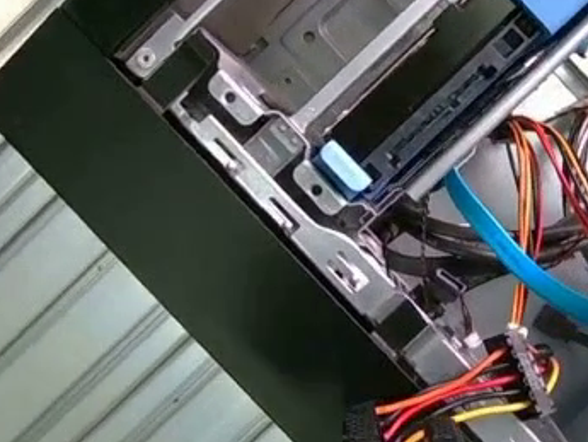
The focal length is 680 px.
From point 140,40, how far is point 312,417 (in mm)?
112

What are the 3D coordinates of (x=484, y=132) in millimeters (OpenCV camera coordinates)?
(58, -27, 198)

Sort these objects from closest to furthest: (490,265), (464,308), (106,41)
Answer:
(106,41) → (490,265) → (464,308)

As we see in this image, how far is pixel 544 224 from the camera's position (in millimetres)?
304

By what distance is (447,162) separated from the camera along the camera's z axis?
0.655 ft

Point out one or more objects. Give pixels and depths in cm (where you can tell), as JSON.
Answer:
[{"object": "disk", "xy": [445, 99], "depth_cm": 19.3}, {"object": "power cable", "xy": [454, 403]}]

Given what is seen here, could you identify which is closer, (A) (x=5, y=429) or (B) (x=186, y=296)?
(B) (x=186, y=296)

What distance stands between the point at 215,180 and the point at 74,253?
0.217 meters

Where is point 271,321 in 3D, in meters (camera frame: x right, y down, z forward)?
(-0.006, 0.027, 0.184)

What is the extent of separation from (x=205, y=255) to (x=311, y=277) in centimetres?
2.9

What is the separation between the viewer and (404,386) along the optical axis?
0.181 m

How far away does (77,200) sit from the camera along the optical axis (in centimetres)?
18.7

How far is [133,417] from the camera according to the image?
14.88 inches

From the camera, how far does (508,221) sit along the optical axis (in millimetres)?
336

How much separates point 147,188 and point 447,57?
92 millimetres

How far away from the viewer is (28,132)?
0.186 metres

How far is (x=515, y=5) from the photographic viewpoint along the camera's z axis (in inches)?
7.31

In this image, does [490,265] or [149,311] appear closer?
[490,265]
